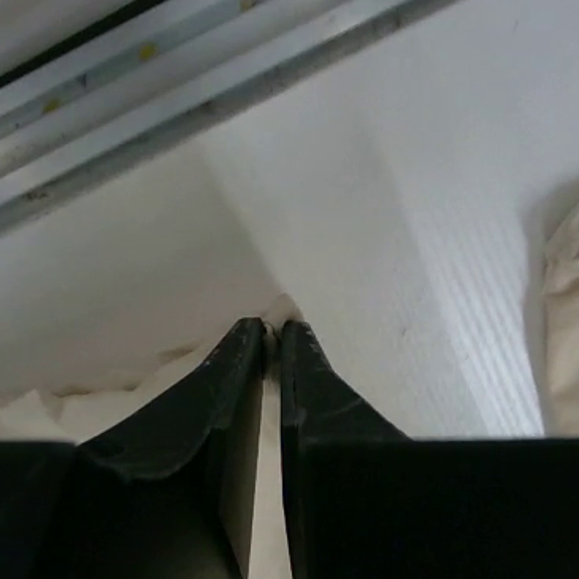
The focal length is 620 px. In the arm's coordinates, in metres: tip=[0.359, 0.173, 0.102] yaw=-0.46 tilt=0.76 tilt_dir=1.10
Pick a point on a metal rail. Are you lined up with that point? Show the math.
Metal rail: at (191, 53)
Where the gripper would land, going straight down: (290, 279)
Offset right in the picture ~ -0.035 m
Offset up in the picture ~ 0.085 m
Picture right, in the arm's axes = (cos(yaw), sin(yaw)) = (cos(-0.46), sin(-0.46)) = (0.896, -0.444)
Picture up, in the arm's axes = (-sin(yaw), cos(yaw)) = (0.444, 0.896)
Move = offset right * picture right + offset up * picture up = -0.035 * (0.896, -0.444) + 0.085 * (0.444, 0.896) = (0.006, 0.092) m
Target = tip + move = (0.359, 0.173) + (0.006, 0.092) = (0.365, 0.265) m
Length of the move = sqrt(0.006**2 + 0.092**2) = 0.092 m
Lined up (within 0.02 m)? 0.092 >= 0.02, so no
